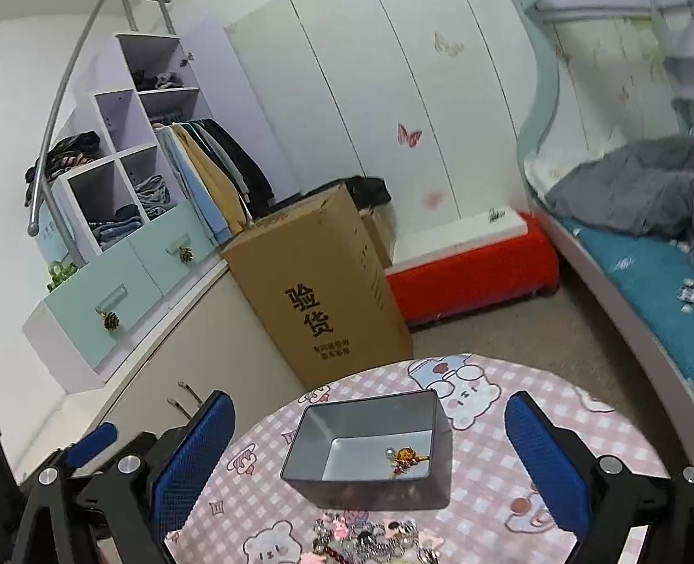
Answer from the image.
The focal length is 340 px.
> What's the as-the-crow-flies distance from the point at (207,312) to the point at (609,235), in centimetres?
139.3 centimetres
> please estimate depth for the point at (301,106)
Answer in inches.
59.7 inches
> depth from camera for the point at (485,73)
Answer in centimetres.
127.7 centimetres
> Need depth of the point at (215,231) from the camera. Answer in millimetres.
1268 millimetres
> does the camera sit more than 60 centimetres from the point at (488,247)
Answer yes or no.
yes
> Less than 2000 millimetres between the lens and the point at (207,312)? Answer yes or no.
yes
